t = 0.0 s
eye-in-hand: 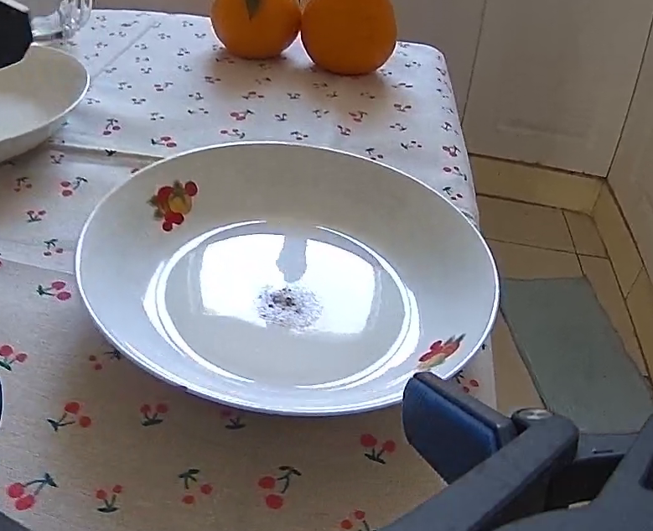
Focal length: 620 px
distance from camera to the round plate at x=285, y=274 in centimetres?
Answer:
29.2 cm.
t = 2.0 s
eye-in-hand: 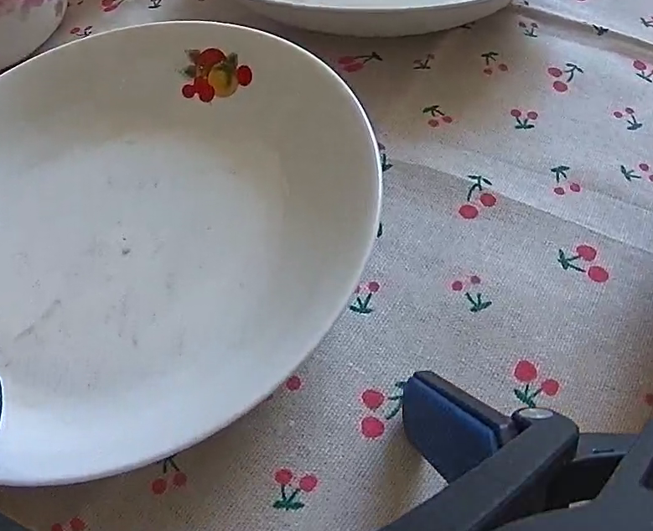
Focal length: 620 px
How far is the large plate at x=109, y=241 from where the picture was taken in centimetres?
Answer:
19.8 cm.
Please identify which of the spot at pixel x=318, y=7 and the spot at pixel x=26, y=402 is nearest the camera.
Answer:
The spot at pixel x=26, y=402.
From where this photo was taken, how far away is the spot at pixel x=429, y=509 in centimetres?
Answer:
6.6 cm.
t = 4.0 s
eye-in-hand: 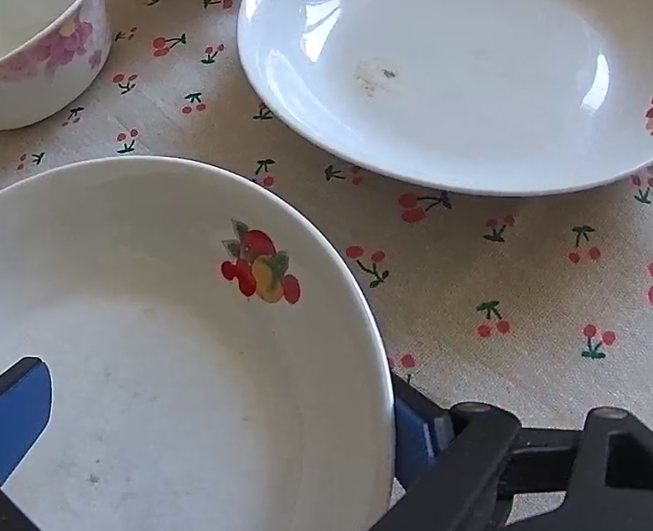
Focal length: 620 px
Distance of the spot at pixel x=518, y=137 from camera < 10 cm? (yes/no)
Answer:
No.
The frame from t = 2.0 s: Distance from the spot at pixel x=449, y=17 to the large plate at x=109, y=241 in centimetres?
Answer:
15.1 cm.
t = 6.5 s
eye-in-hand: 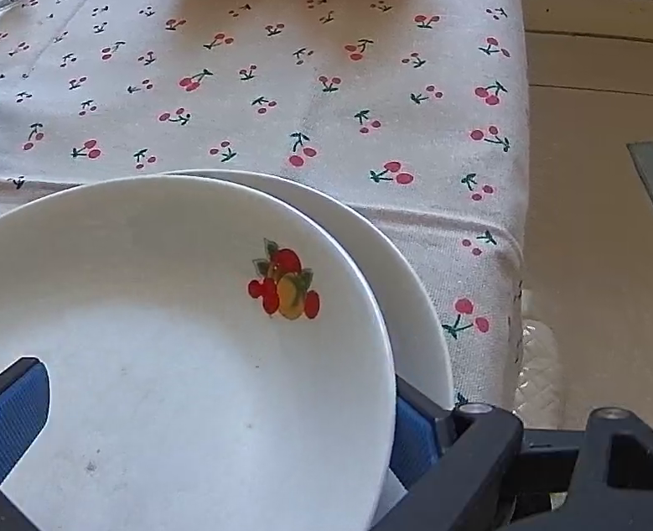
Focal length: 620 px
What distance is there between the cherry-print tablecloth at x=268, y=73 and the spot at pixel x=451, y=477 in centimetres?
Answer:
25.8 cm.
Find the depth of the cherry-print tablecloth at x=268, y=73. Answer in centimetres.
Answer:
30.2 cm.
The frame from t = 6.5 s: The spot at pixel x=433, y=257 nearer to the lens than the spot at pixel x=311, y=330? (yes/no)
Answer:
No.
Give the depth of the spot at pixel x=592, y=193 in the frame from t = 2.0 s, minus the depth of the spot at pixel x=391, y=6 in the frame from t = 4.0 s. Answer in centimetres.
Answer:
-6.3 cm.
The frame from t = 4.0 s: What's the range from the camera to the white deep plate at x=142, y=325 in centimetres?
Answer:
15.8 cm.
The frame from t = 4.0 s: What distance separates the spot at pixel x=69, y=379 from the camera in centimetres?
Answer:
15.6 cm.
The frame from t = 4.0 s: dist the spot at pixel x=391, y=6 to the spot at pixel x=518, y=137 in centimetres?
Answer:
9.2 cm.
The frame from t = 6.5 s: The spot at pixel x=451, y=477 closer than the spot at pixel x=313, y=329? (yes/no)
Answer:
Yes.
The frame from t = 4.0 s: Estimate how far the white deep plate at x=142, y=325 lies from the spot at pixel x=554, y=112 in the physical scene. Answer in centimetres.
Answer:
16.2 cm.
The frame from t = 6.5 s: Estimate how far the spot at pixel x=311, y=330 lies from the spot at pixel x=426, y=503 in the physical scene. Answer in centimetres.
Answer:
7.8 cm.
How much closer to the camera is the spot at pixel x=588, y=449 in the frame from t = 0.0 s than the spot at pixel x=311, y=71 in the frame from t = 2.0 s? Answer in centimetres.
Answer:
11.5 cm.
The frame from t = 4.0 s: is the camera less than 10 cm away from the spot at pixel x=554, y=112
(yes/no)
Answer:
No.
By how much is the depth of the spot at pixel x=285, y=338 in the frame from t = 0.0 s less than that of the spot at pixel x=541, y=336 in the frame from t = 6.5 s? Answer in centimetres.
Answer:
47.3 cm.
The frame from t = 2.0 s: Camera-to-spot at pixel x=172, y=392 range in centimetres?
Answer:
16.3 cm.
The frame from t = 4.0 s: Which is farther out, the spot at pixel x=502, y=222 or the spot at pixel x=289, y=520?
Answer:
The spot at pixel x=502, y=222.
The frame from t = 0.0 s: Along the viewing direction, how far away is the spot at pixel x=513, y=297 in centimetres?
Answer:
116.1 cm.
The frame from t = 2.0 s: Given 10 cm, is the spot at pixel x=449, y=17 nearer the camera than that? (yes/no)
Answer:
No.
